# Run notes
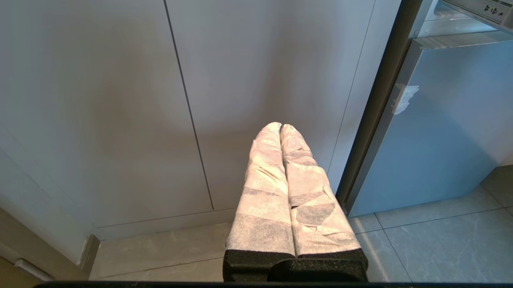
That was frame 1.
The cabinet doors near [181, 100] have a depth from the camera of 67.5cm.
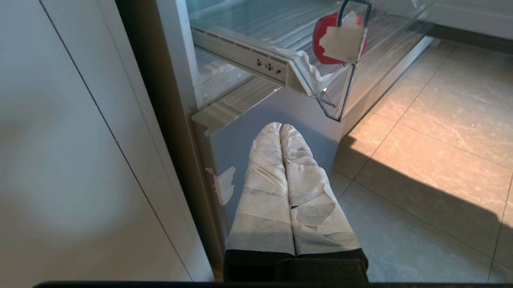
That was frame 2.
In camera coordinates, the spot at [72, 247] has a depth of 39.6cm.
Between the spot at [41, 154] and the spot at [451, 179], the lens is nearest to the spot at [41, 154].
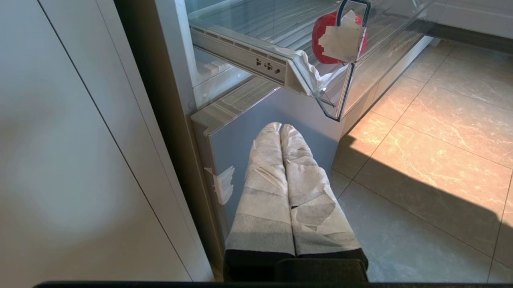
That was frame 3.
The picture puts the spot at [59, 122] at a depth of 30.1cm.
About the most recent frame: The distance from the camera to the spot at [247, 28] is 49.5cm.
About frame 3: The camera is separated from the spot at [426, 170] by 133.7cm.
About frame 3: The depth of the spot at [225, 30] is 38.9cm.
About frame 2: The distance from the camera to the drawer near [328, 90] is 34.3cm.
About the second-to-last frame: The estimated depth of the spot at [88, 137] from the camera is 33.5cm.
